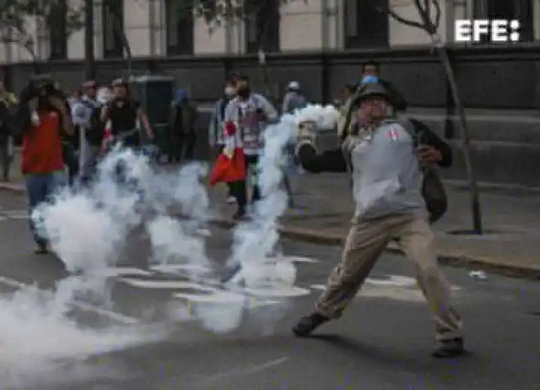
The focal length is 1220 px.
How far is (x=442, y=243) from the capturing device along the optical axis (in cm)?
1306

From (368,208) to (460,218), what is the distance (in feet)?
24.8

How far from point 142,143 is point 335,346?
8.72 meters

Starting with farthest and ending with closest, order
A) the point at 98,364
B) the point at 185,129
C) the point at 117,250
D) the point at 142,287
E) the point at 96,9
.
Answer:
the point at 96,9
the point at 185,129
the point at 117,250
the point at 142,287
the point at 98,364

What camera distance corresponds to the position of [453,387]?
23.2 ft

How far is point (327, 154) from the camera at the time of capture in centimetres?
832

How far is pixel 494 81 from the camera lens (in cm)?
1936

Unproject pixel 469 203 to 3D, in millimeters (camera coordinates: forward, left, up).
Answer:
(17109, -2809, -119)

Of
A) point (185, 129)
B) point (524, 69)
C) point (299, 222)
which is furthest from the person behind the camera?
point (185, 129)

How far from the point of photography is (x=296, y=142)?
9953 mm

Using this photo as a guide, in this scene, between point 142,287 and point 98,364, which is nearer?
point 98,364

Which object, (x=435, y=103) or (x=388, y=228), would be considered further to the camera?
(x=435, y=103)

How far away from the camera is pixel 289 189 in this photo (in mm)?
15945

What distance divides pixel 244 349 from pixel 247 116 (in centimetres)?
739

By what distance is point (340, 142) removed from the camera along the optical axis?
894cm

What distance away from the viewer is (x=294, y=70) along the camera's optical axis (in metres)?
23.8

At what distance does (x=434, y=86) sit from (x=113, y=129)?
6.95 m

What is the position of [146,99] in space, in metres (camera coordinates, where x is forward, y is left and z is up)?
(25.53, 2.60, 2.01)

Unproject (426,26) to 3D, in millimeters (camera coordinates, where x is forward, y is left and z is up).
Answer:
(13805, -1783, 1913)

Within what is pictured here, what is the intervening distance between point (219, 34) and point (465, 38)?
7.38 metres

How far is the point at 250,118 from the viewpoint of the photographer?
15211 mm

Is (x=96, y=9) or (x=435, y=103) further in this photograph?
(x=96, y=9)

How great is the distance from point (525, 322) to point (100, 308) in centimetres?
330
